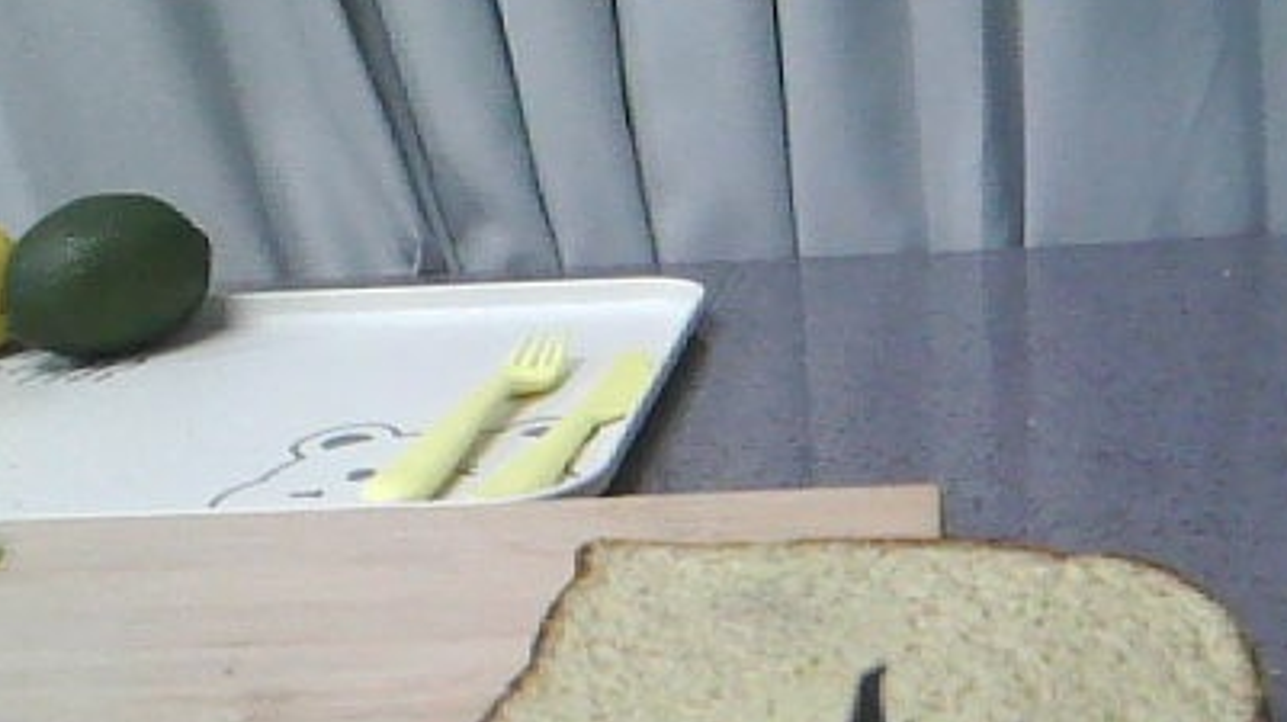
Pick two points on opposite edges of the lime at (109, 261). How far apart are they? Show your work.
True size ≈ 6.8 cm
Opposite edges: (109, 194), (109, 354)
Size in the image = 354 - 194 = 160 px
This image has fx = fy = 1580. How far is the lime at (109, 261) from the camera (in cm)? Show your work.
Depth = focal length × true size / size in the image = 1580 × 6.8 / 160 = 67.2 cm
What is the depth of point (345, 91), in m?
0.76
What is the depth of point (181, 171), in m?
0.79
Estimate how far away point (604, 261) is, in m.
0.79
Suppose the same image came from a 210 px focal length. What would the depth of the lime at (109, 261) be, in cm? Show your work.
Depth = focal length × true size / size in the image = 210 × 6.8 / 160 = 8.9 cm
